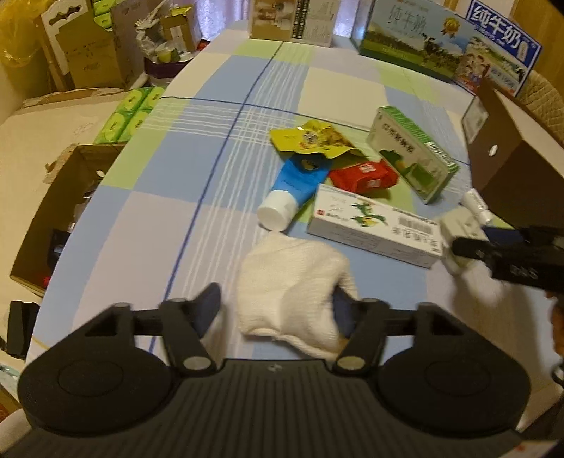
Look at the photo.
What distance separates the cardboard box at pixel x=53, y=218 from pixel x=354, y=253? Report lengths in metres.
0.567 m
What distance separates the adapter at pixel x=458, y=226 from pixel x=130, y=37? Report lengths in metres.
1.218 m
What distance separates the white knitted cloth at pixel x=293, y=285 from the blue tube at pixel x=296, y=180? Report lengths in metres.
0.117 m
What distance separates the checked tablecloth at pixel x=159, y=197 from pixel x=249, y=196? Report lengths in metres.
0.087 m
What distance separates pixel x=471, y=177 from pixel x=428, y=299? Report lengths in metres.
0.234 m
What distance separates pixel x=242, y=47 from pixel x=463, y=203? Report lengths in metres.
0.479 m
